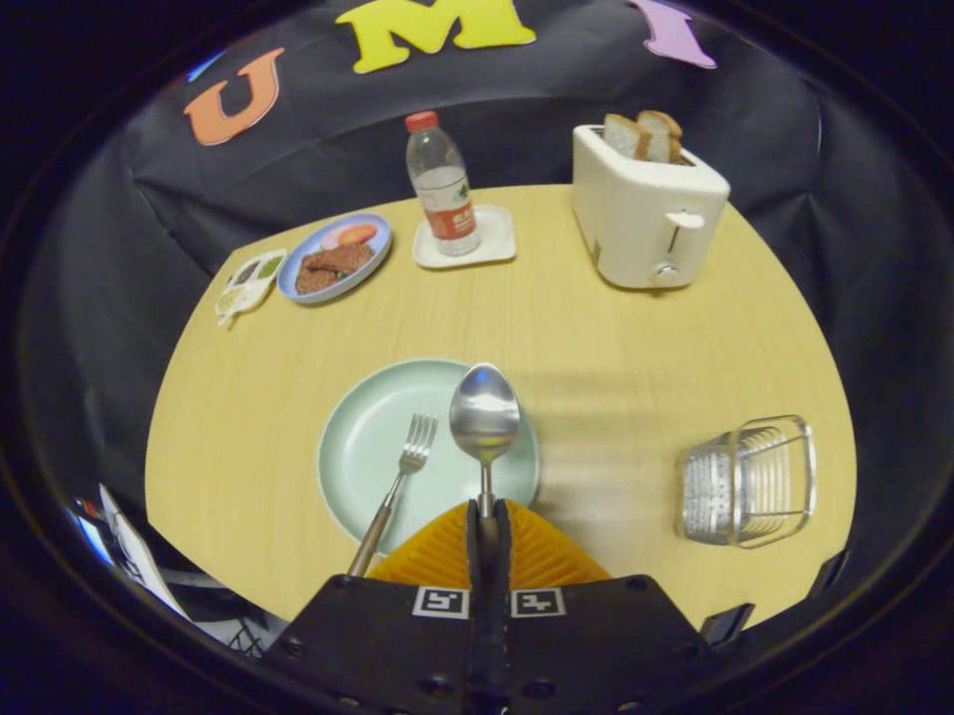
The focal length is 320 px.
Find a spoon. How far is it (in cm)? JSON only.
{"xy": [483, 403], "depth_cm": 16.1}
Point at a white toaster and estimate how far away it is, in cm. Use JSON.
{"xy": [647, 202], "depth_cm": 22.4}
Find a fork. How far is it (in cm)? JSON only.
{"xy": [421, 433], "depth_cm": 28.3}
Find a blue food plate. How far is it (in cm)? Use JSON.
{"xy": [360, 219], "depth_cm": 46.4}
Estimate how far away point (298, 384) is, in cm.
33.3
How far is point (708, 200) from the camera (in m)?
0.21
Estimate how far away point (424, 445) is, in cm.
27.7
